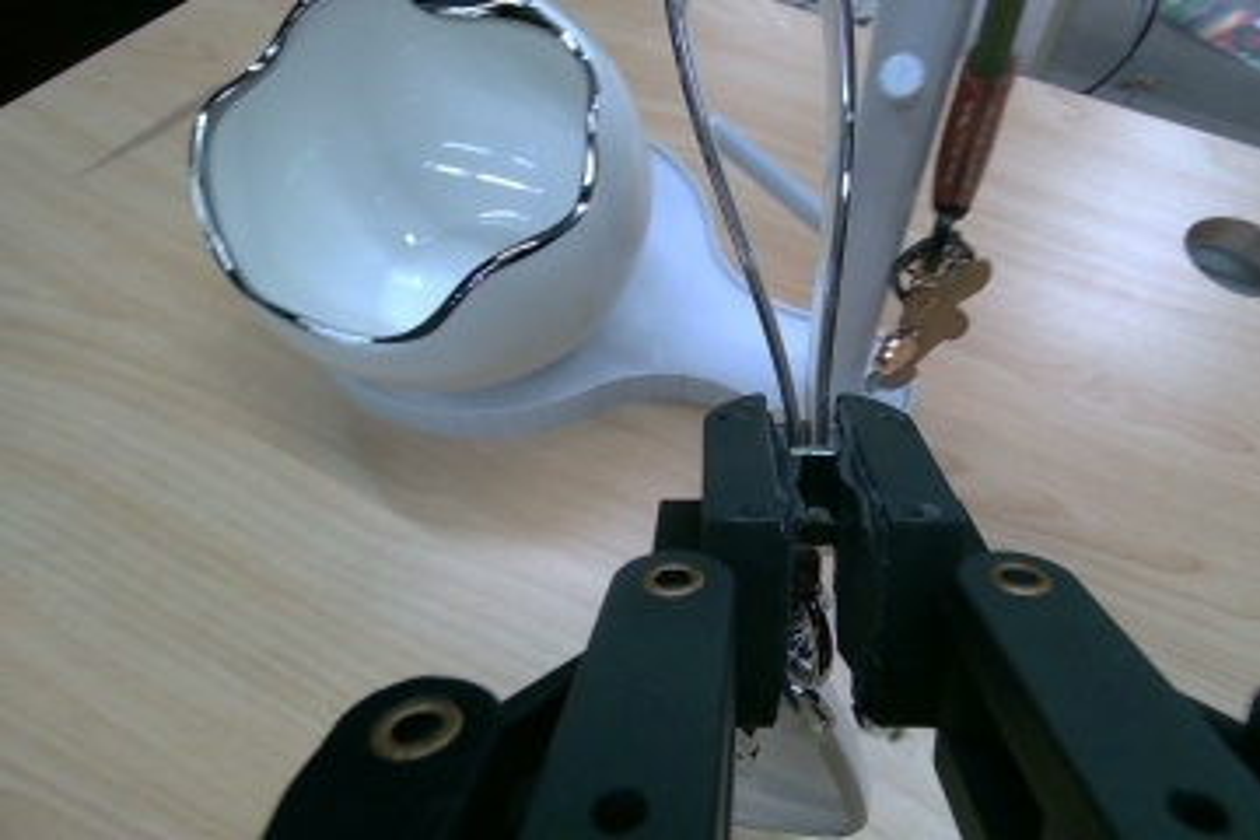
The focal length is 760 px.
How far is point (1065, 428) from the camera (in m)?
0.282
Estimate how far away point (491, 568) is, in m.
0.244
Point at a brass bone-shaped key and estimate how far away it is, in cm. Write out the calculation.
Position in the image: (936, 323)
Edge pixels: (875, 372), (986, 260)
Span in the image = √((986 - 875)² + (372 - 260)²) = 158 px
True span ≈ 4.7 cm
Depth = focal length · true span / span in the image = 760 · 4.7 / 158 = 22.6 cm
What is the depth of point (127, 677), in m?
0.222
